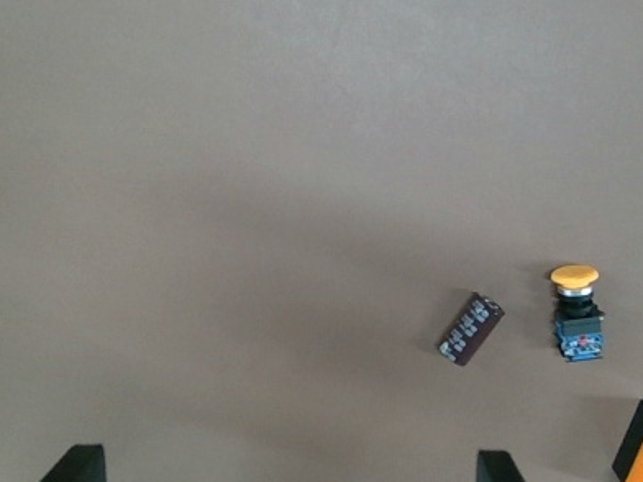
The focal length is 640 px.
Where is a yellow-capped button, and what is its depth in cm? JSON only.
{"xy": [573, 277], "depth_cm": 53.8}
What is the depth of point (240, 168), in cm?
56.5
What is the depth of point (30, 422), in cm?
62.7
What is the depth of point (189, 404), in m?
0.612
